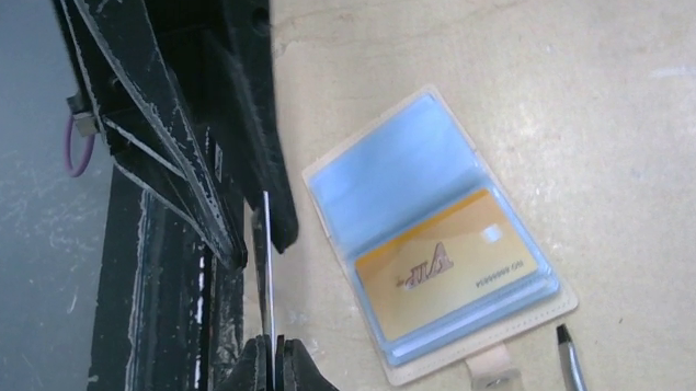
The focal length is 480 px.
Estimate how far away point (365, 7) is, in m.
0.351
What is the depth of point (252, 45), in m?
0.164
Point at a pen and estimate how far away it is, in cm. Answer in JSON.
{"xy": [570, 371], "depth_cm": 22.2}
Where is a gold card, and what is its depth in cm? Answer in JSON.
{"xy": [457, 256], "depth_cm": 25.5}
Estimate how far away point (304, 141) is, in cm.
34.7
